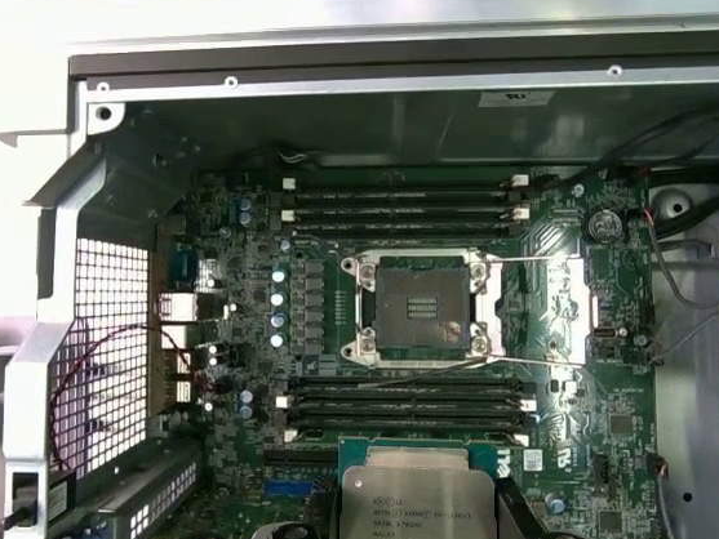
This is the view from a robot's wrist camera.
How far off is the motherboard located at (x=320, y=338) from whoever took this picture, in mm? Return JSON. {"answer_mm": 324}
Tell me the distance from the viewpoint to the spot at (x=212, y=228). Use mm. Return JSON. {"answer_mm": 335}
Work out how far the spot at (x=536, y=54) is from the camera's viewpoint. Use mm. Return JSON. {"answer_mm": 179}
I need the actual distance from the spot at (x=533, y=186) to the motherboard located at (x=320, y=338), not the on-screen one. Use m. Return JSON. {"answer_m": 0.161}
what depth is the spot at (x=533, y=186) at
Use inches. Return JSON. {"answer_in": 12.3}
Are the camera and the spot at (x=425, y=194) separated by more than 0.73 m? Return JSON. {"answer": false}
